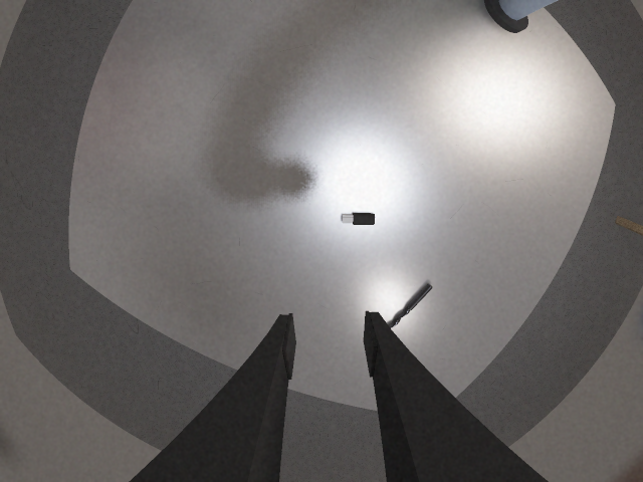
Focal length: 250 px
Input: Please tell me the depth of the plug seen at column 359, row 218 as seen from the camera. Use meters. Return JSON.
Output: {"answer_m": 0.345}
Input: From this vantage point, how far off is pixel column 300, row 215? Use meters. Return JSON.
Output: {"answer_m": 0.357}
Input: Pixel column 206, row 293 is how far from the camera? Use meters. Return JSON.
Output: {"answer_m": 0.404}
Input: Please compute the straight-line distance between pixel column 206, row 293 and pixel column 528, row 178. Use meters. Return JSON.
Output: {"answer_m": 0.601}
